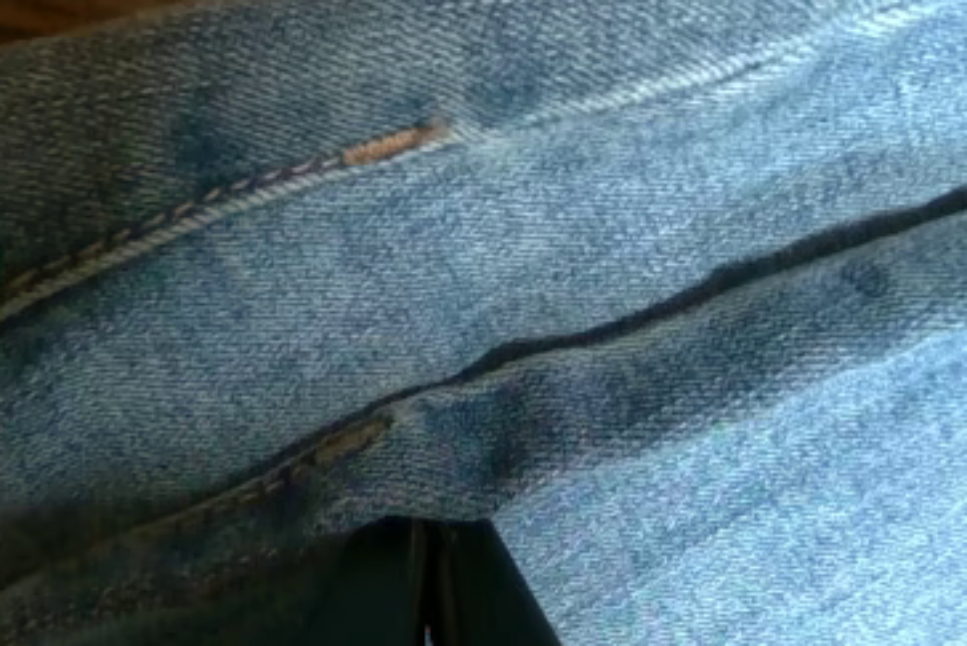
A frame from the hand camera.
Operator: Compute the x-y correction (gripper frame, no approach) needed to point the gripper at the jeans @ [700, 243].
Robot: Aligning the claw with the jeans @ [700, 243] in the end effector's frame takes 3.0cm right and 2.9cm up.
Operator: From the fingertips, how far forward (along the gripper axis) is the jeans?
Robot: Measured along the approach axis, the fingertips are short of the jeans by 1.3cm.
